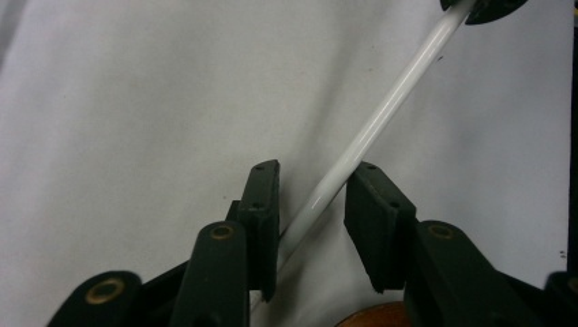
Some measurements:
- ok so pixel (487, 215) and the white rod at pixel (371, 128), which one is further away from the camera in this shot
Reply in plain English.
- Farther: pixel (487, 215)
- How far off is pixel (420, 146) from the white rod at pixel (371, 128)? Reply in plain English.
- roughly 5.2 centimeters
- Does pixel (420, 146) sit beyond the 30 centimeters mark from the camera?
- no
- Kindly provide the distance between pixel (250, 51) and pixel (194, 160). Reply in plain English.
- Somewhere around 5.2 centimeters.
